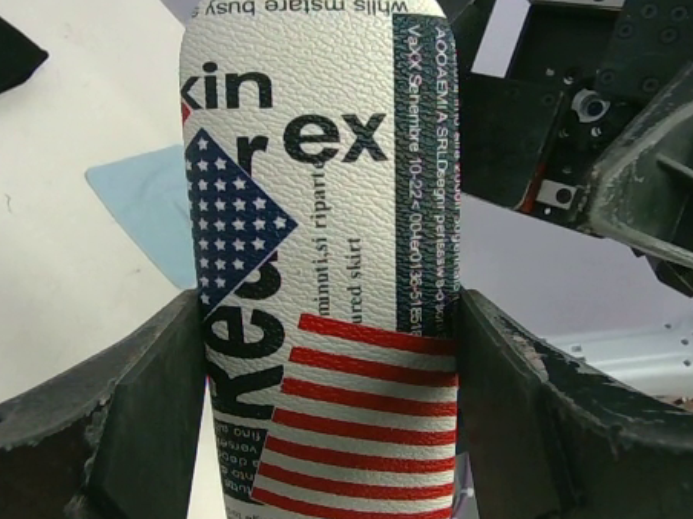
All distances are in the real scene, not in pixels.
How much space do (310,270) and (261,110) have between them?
1.36 inches

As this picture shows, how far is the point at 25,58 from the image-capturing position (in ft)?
1.691

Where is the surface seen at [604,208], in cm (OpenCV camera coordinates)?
(6.0, -1.2, 13.9)

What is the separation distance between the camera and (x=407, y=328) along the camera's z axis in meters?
0.131

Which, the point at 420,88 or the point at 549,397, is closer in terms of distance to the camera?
the point at 549,397

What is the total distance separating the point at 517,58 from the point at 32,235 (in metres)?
0.384

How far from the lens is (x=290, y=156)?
12.2 cm

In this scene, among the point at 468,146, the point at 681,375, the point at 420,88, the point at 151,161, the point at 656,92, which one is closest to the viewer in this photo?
the point at 420,88

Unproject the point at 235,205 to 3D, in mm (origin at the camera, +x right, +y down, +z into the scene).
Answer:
(-23, -11, 124)

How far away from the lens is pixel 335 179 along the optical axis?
12.3cm

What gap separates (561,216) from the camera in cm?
22.7

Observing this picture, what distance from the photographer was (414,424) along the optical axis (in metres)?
0.072

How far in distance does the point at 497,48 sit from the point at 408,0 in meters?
0.608

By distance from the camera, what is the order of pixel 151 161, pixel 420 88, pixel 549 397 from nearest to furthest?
pixel 549 397
pixel 420 88
pixel 151 161

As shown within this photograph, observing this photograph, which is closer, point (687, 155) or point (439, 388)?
point (439, 388)

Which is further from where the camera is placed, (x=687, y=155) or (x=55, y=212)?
(x=55, y=212)

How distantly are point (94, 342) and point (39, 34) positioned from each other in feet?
1.099

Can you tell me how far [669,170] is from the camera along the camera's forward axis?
163 millimetres

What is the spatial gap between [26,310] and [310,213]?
1.228ft

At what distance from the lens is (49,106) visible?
0.536 metres

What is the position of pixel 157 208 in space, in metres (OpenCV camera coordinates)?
(-0.176, -0.047, 0.552)

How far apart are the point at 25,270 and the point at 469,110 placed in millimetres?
355

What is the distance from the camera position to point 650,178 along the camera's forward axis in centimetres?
15.6
